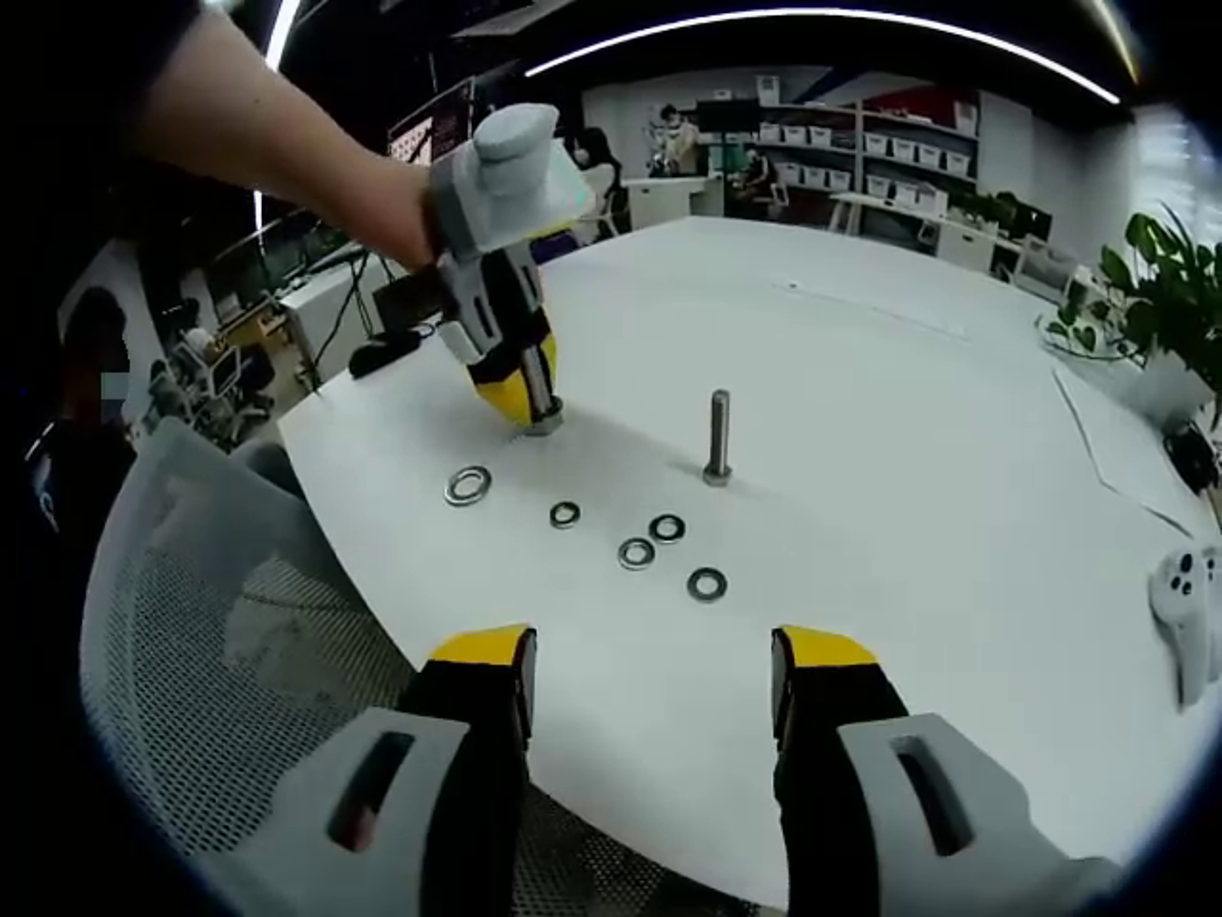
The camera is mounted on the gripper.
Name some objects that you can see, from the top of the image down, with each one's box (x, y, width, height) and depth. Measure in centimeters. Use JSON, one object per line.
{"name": "white storage bin", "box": [802, 166, 25, 23], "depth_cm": 369.3}
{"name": "metal washer", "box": [550, 501, 30, 28], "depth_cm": 23.2}

